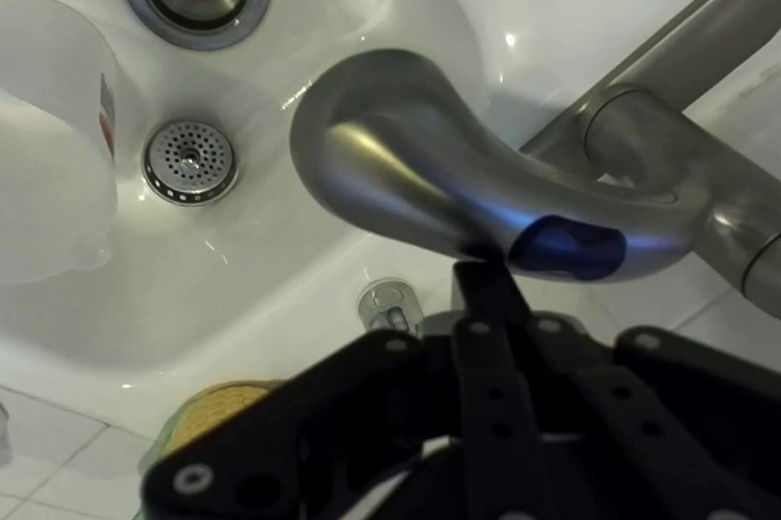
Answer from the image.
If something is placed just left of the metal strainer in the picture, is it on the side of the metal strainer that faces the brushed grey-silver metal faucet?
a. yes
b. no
b
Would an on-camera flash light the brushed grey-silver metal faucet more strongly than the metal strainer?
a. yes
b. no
a
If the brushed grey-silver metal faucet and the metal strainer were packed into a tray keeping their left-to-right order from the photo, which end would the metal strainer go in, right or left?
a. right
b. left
b
